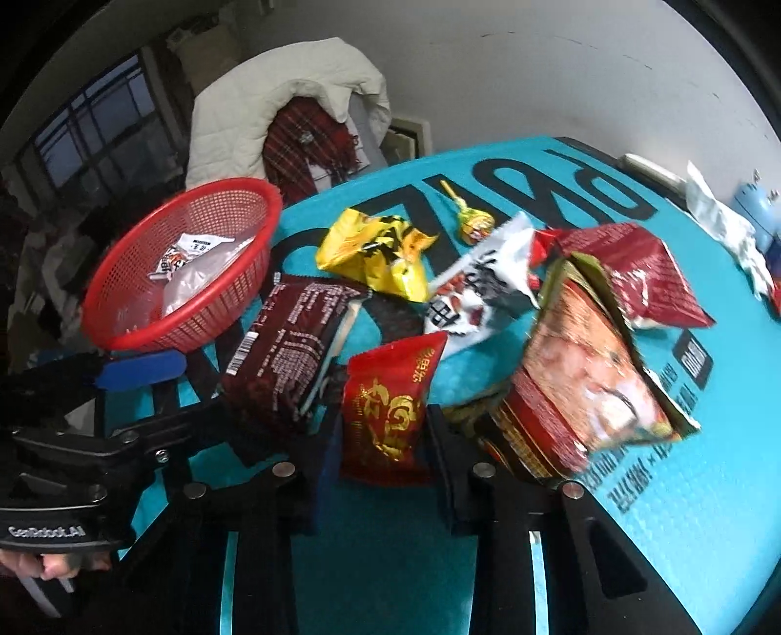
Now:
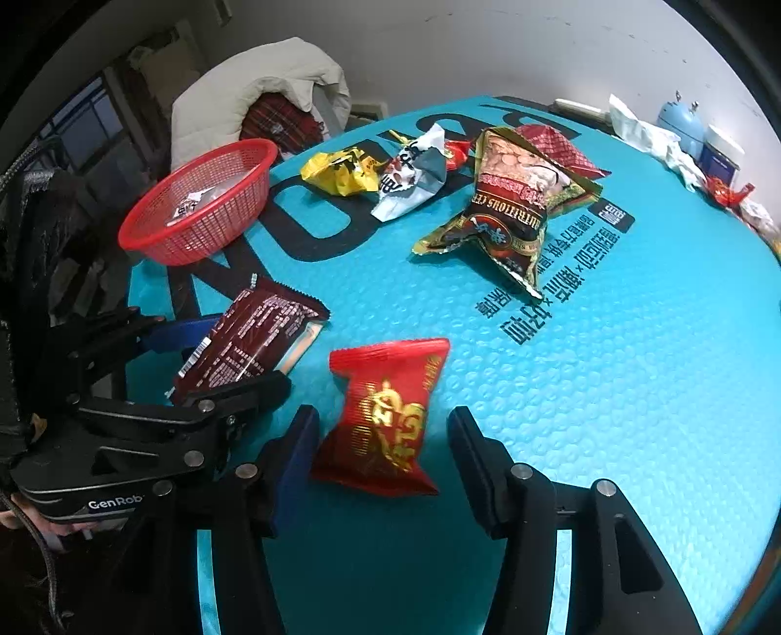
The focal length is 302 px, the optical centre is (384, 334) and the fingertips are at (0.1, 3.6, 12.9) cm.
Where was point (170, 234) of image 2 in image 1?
[131, 339]
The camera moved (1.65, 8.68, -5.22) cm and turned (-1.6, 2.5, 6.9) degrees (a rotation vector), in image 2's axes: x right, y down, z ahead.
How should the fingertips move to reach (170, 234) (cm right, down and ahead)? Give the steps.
Match in image 1: (131, 339)
Lens distortion: too large to triangulate
Depth by eye ≈ 17.2 cm
Right of the camera ≈ -15.8 cm
Down from the camera ≈ -7.3 cm
From the fingertips = (right, down, depth) - fingertips = (-15.8, -7.3, 17.2) - (0.1, 3.6, 12.9) = (-15.9, -10.9, 4.3) cm
Would the fingertips close on that exact spot? no
